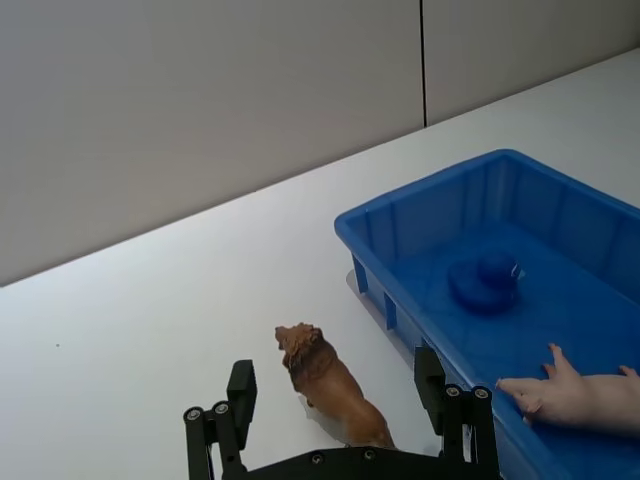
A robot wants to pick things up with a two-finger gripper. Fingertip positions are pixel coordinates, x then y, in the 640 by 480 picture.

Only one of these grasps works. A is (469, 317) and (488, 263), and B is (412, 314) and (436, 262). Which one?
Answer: A

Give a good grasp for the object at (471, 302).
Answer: [[441, 260], [530, 310]]

